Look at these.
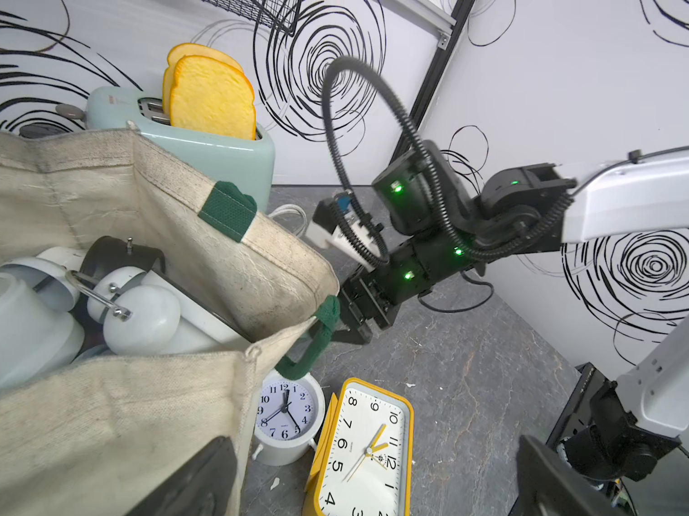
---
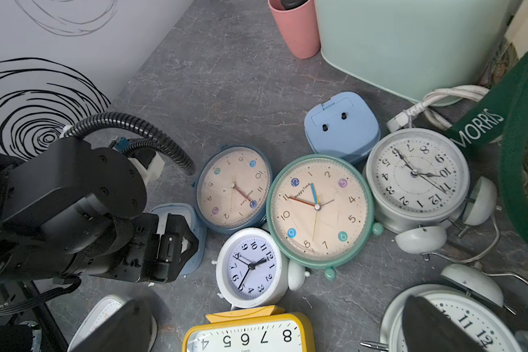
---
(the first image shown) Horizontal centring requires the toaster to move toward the right.
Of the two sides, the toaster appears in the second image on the right.
